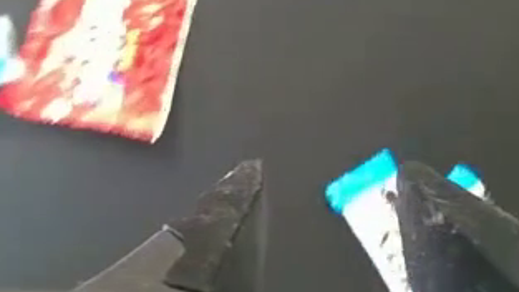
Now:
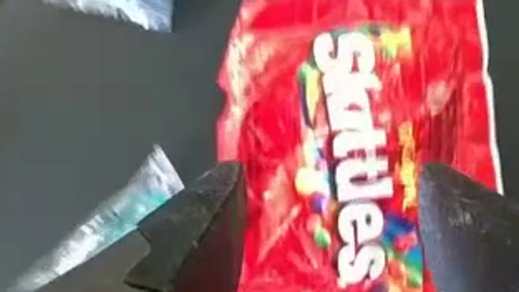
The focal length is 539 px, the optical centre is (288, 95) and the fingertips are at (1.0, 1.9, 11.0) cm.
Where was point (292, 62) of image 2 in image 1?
out of view
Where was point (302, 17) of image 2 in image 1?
out of view
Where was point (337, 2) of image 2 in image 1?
out of view
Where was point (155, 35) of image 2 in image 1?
out of view
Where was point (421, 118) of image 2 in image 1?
[143, 30]
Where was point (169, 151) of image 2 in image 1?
[6, 17]
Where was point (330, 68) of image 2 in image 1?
out of view
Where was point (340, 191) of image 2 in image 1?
[87, 55]
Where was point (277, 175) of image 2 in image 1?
[55, 41]
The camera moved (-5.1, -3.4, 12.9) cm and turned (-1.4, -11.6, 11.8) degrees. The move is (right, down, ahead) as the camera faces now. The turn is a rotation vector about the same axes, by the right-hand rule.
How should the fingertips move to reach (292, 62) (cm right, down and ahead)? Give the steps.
Same point in image 1: out of view, so can't triangulate
Depth by eye ≈ 13.2 cm
Right of the camera = (x - centre x) · depth / focal length = (292 - 288) · 13.2 / 539 = 0.1 cm
Down from the camera = (y - centre y) · depth / focal length = (62 - 95) · 13.2 / 539 = -0.8 cm
Offset = (right, down, depth) - fingertips = (0.1, -0.8, 13.2) - (1.0, 1.9, 11.0) = (-0.9, -2.7, 2.2) cm
Between the fingers? no
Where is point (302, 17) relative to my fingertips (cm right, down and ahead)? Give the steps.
Same point in image 1: out of view, so can't triangulate
Depth by eye ≈ 13.6 cm
Right of the camera = (x - centre x) · depth / focal length = (302 - 288) · 13.6 / 539 = 0.4 cm
Down from the camera = (y - centre y) · depth / focal length = (17 - 95) · 13.6 / 539 = -2.0 cm
Offset = (right, down, depth) - fingertips = (0.4, -2.0, 13.6) - (1.0, 1.9, 11.0) = (-0.6, -3.9, 2.6) cm
Between the fingers? no
